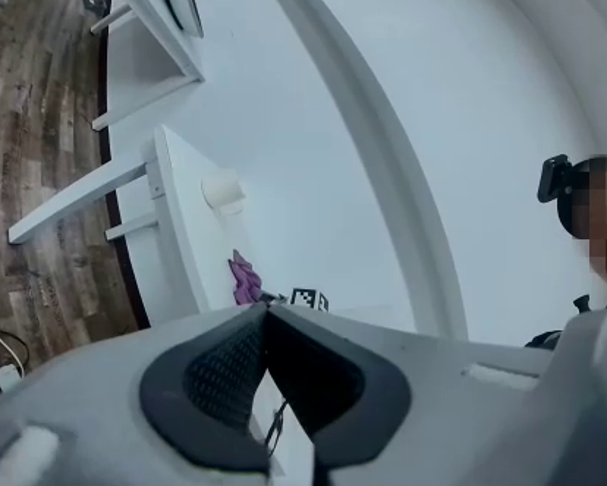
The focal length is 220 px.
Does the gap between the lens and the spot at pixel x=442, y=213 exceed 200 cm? No
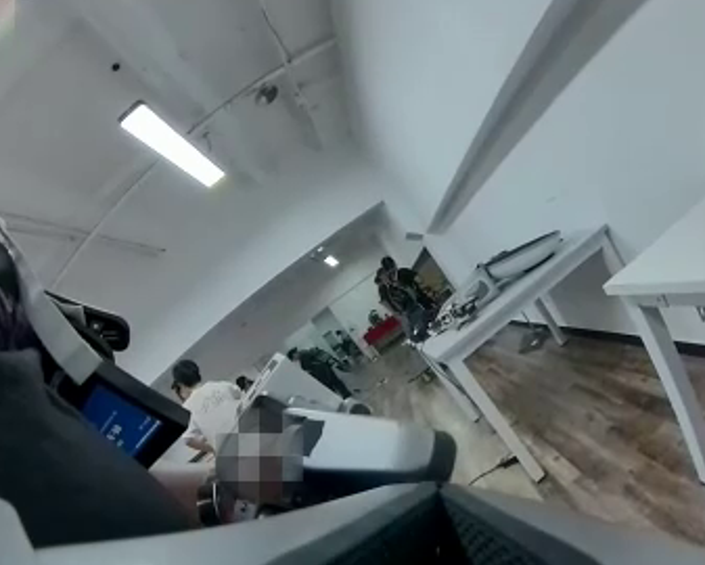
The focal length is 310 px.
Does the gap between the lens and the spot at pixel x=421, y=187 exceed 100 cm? Yes
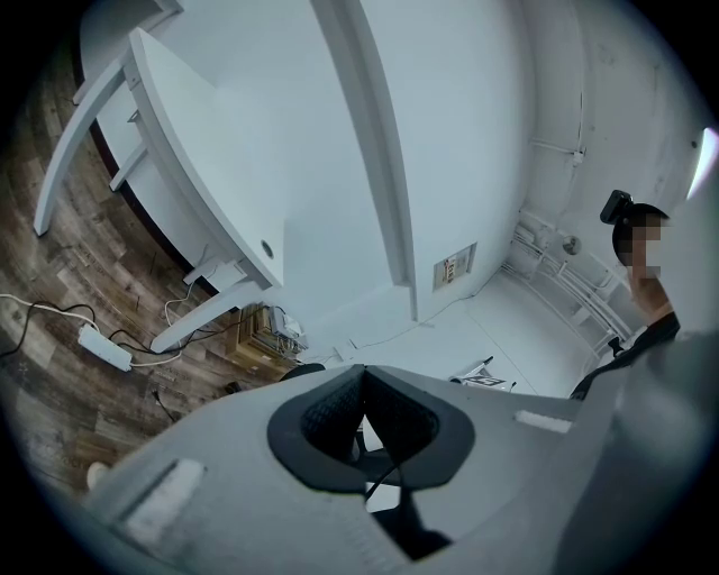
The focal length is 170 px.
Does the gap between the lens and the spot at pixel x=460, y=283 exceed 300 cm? No
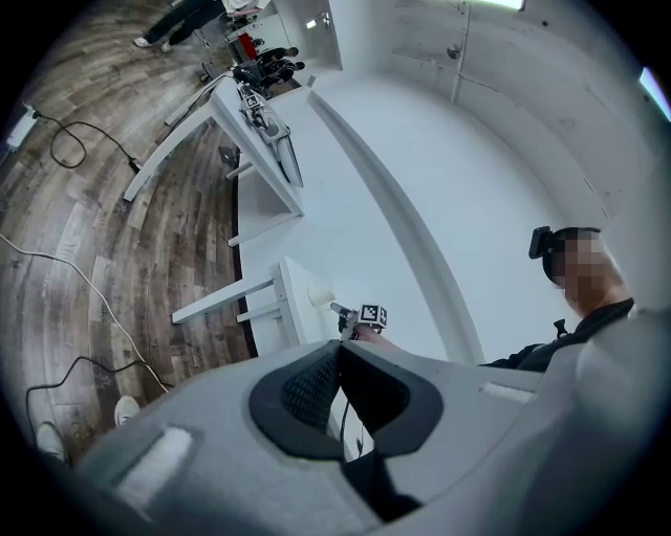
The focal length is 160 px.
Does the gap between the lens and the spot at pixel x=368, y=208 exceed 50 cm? Yes
